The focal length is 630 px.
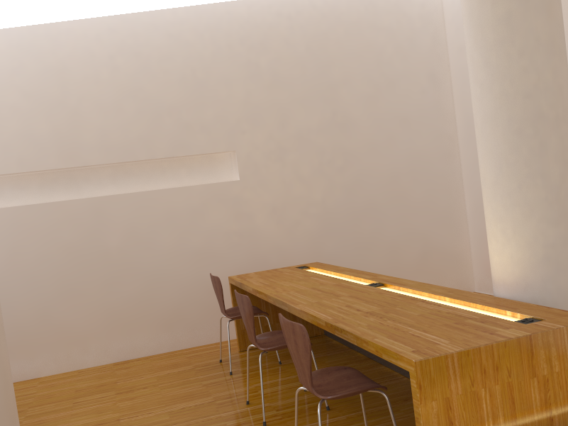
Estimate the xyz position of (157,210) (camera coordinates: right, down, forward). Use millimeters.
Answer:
(-1064, -23, 5369)

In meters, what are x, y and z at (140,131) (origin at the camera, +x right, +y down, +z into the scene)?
(-1.20, -0.68, 5.34)

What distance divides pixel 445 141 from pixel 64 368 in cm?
402

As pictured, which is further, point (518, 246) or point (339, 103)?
point (339, 103)

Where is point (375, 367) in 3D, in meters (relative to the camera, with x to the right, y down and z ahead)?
(0.60, 1.01, 4.07)

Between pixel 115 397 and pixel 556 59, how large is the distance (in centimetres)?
336

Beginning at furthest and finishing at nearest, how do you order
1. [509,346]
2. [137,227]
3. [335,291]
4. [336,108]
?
1. [336,108]
2. [137,227]
3. [335,291]
4. [509,346]

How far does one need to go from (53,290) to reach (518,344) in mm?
4042

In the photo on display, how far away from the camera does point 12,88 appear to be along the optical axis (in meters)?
5.08

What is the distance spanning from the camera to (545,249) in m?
2.66

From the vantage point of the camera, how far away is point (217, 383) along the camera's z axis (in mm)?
4227

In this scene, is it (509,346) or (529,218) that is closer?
(509,346)

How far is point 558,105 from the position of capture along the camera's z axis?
8.70 ft

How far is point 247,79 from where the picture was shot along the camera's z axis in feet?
18.3

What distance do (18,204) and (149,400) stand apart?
221 centimetres

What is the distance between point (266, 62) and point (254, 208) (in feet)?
4.26

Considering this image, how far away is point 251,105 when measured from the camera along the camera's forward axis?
5.60m

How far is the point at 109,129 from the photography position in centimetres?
527

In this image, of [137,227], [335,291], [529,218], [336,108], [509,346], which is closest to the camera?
[509,346]

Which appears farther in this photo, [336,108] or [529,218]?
[336,108]

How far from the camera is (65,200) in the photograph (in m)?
5.38

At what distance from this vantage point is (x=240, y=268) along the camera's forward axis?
5.56 meters

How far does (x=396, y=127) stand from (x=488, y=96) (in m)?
3.26
